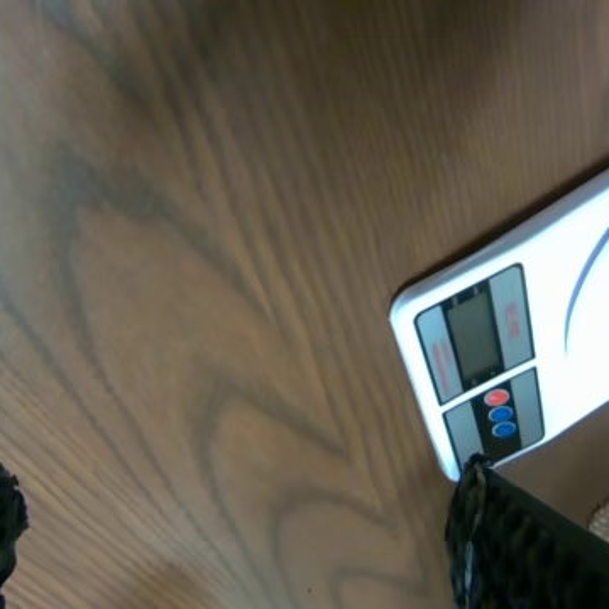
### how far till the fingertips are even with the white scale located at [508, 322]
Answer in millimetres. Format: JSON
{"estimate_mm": 160}

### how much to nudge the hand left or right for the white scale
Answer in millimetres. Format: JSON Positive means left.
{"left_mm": -129}

